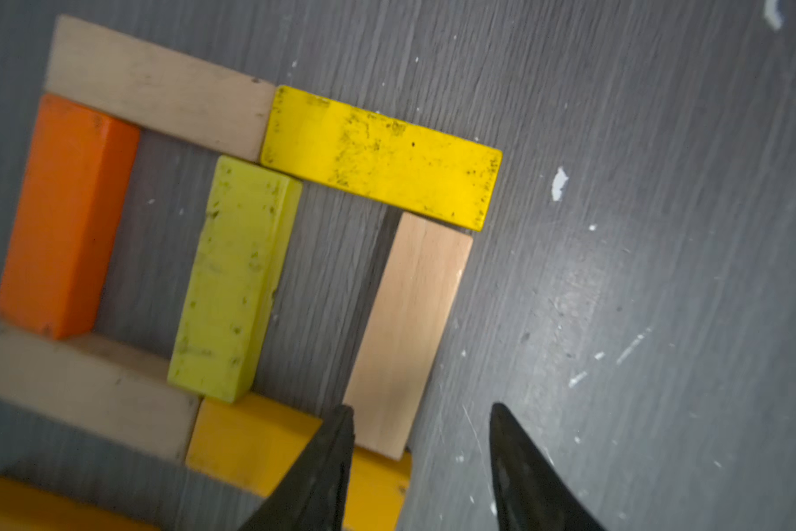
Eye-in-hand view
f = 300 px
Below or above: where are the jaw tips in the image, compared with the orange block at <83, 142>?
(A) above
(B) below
B
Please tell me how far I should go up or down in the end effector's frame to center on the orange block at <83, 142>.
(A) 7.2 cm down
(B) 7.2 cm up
B
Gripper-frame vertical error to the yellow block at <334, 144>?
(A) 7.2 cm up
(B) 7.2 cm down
A
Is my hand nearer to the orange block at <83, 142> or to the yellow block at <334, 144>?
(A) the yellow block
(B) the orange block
A
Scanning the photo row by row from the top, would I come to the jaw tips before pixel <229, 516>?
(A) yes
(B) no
A
